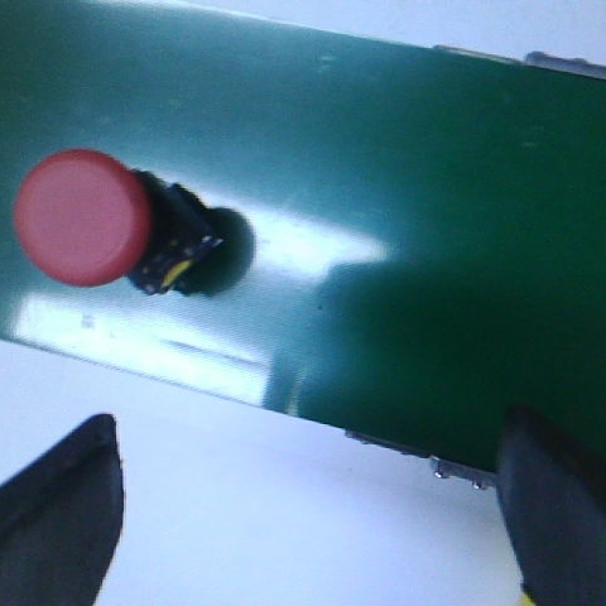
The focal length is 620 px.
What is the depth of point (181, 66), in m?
0.240
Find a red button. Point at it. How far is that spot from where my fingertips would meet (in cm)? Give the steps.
Where the fingertips would meet: pixel (323, 458), depth ≈ 11.7 cm
Red button: pixel (82, 215), depth ≈ 17.8 cm
Ahead = object depth − fingertip depth = 17.8 − 11.7 = 6.1 cm
Right of the fingertips ≈ -6.7 cm
Down from the fingertips ≈ -5.3 cm
Straight-line distance = √(ahead² + right² + down²) = √(6.1² + (-6.7)² + (-5.3)²) = 10.5 cm
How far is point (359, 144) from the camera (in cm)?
23.4
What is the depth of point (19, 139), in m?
0.247
